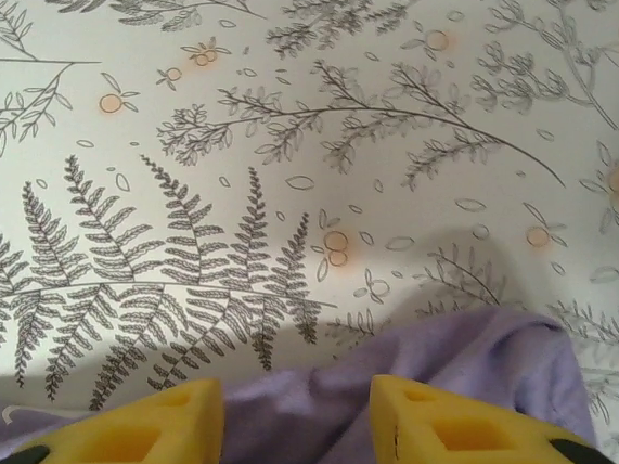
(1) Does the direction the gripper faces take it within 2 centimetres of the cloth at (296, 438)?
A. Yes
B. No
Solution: B.
